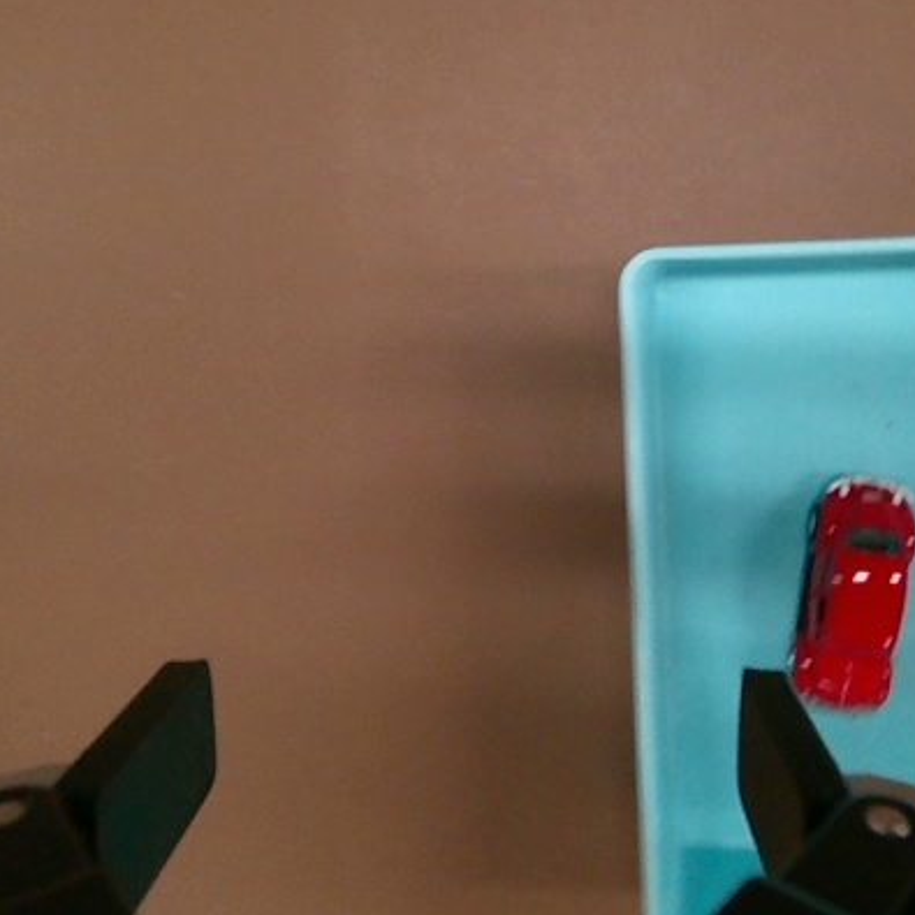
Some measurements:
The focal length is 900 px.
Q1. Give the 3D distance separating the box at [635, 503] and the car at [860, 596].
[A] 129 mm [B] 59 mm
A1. [A] 129 mm

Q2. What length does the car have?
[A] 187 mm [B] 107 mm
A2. [B] 107 mm

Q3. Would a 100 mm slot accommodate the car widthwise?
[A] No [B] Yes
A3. [B] Yes

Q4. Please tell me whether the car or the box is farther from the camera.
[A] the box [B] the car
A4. [B] the car

